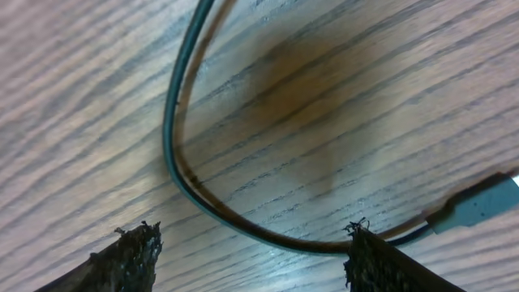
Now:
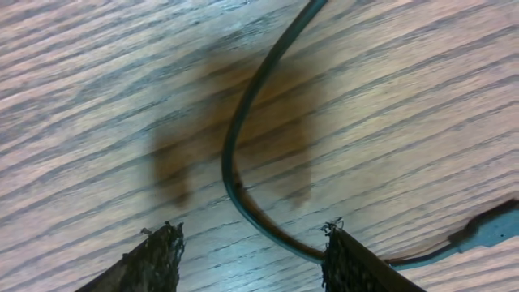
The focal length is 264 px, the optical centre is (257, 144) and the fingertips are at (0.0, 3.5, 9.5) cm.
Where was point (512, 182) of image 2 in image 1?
[495, 154]
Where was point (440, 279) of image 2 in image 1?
[424, 261]
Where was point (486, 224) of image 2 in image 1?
[463, 202]
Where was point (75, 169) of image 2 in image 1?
[57, 176]
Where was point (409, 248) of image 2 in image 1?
[382, 231]
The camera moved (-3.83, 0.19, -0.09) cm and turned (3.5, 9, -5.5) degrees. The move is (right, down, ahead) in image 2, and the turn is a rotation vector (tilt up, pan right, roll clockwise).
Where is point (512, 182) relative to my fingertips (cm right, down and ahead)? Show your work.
In image 1: (495, 154)
Lens distortion: small
Corrected for the turn = (495, 154) rotated by (-3.5, -9, 5.5) degrees = (427, 187)
Parallax in x = 427 − 512 = -85 px
Pixels from centre = 427 − 257 = 170 px
Depth = (focal length × move right − pixels from centre × move ahead) ÷ parallax = (264 × (-3.83) − 170 × (-0.09)) ÷ (-85) = (-1011.12 − (-15.3)) ÷ (-85) = -995.82 ÷ (-85) = 11.7 cm
Right of the camera ≈ 11.5 cm
Down from the camera ≈ 1.7 cm
Offset = (right, down, depth) − fingertips = (11.5, 1.7, 11.7) − (0.0, 3.5, 9.5) = (11.5, -1.8, 2.2) cm
Is that point where the fingertips would close? no
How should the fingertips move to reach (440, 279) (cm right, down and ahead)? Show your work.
In image 1: (424, 261)
Lens distortion: small
Corrected for the turn = (424, 261) rotated by (-3.5, -9, 5.5) degrees = (363, 284)
Parallax in x = 363 − 440 = -77 px
Pixels from centre = 363 − 257 = 106 px
Depth = (focal length × move right − pixels from centre × move ahead) ÷ parallax = (264 × (-3.83) − 106 × (-0.09)) ÷ (-77) = (-1011.12 − (-9.54)) ÷ (-77) = -1001.58 ÷ (-77) = 13.0 cm
Right of the camera ≈ 9.2 cm
Down from the camera ≈ 6.7 cm
Offset = (right, down, depth) − fingertips = (9.2, 6.7, 13.0) − (0.0, 3.5, 9.5) = (9.2, 3.2, 3.5) cm
Is that point where the fingertips would close? no
